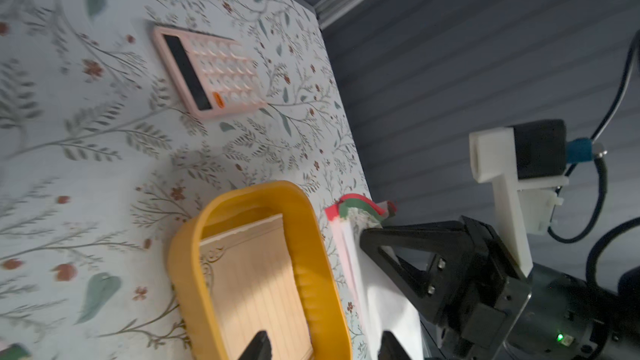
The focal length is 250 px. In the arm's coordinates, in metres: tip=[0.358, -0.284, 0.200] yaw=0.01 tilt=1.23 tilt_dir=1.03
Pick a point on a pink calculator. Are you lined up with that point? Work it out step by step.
Pink calculator: at (211, 70)
Spot straight below the gripper: (119, 340)
Offset right in the image ≈ 0.002 m
Offset up in the image ≈ 0.255 m
Image right, in the arm's axes = (cos(yaw), sin(yaw)) = (cos(0.01), sin(0.01)) = (1.000, 0.010)
Image up, in the arm's axes = (-sin(yaw), cos(yaw)) = (-0.010, 1.000)
Move = offset right · image right + offset up · image up = 0.002 · (1.000, 0.010) + 0.255 · (-0.010, 1.000) = (-0.001, 0.255) m
Goal = tip + move = (0.358, -0.284) + (-0.001, 0.255) = (0.357, -0.029) m
Distance to move = √((-0.001)² + 0.255²) = 0.255 m
Lined up (within 0.02 m)? 0.255 ≥ 0.02, so no
